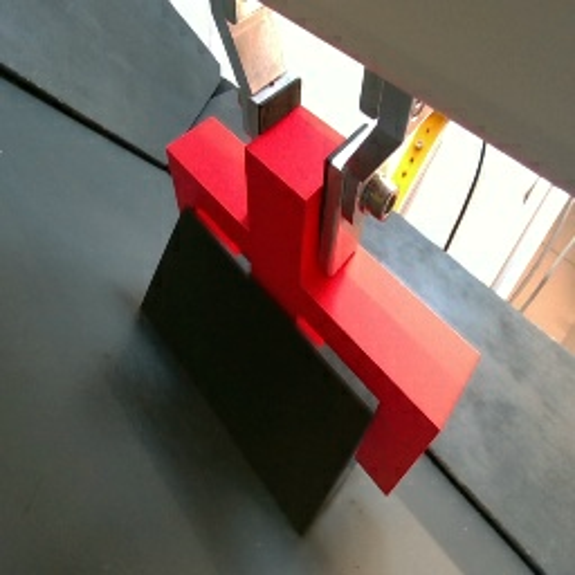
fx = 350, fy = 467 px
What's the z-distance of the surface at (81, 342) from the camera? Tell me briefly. 13.9 centimetres or so.
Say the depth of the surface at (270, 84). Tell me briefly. Close to 13.1 centimetres.
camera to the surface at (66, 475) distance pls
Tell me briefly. 9.7 centimetres or so.
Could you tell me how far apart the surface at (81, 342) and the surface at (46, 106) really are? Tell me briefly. Estimated: 30.6 centimetres.
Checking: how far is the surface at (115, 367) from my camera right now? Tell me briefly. Somewhere near 14.2 centimetres.
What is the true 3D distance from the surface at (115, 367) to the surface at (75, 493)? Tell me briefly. 5.2 centimetres or so.
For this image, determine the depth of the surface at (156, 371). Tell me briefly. 15.7 centimetres or so.
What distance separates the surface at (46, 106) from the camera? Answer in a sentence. Its depth is about 35.1 centimetres.
